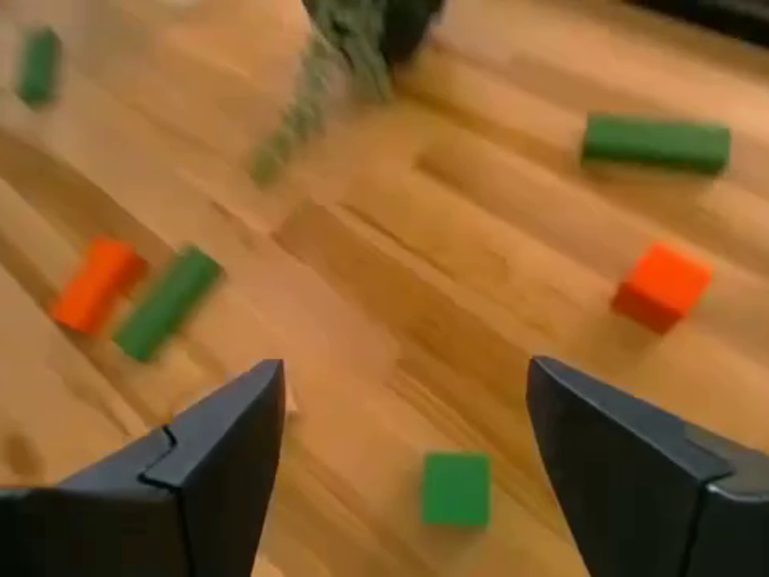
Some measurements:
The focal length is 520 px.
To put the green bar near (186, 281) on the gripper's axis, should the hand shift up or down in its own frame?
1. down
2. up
1
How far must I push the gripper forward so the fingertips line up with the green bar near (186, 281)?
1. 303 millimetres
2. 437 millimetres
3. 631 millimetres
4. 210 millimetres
4
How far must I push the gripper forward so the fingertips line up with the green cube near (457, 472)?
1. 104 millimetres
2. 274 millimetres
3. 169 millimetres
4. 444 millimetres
1
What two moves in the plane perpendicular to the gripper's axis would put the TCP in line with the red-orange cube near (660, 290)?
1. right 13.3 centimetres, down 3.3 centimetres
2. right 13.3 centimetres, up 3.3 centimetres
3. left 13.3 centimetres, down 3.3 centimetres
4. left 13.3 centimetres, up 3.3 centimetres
1
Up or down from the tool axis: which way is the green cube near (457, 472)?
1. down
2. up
1
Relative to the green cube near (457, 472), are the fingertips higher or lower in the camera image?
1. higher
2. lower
1
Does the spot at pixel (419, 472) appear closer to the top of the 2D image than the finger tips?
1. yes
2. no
2
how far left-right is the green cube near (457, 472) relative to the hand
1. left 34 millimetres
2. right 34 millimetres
2
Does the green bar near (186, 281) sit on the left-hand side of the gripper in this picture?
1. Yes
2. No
1
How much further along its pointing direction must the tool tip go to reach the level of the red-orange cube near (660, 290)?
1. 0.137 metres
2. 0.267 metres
1
